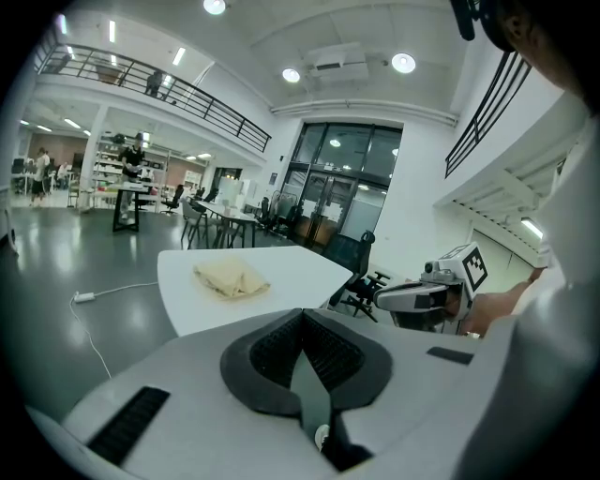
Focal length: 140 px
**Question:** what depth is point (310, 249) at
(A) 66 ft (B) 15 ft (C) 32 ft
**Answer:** (B)

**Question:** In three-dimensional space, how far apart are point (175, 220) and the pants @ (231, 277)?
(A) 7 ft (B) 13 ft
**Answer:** (B)

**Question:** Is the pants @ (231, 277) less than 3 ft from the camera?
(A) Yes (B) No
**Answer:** (A)

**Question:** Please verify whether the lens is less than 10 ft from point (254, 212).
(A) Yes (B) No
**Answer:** (B)

